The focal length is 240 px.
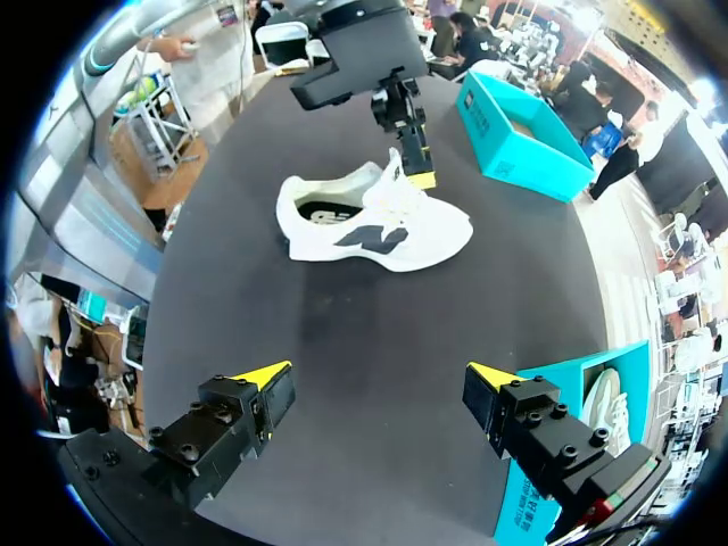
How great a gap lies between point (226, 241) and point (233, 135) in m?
0.33

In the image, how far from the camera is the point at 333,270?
13.82 inches

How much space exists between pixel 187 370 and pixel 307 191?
1.091 feet

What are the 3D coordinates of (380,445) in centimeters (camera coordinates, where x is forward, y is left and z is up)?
(27.2, -0.1, -22.7)

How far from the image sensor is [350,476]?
24.9 centimetres

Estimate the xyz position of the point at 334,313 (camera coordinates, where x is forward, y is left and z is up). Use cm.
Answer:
(32.9, 6.3, -4.7)

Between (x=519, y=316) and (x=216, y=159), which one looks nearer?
(x=519, y=316)

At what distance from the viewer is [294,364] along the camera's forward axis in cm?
29.7

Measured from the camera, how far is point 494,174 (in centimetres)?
45.7

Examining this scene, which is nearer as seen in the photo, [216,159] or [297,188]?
[297,188]

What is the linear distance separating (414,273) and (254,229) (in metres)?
0.28

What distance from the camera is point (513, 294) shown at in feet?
1.23

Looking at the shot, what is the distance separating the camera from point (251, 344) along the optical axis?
0.30 metres

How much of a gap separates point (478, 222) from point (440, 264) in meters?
0.13

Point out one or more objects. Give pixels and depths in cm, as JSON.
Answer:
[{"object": "shoe", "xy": [375, 222], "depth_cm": 28.8}]

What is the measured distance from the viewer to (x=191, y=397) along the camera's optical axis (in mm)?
250

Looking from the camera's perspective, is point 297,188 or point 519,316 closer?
point 297,188

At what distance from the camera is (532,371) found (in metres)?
0.29
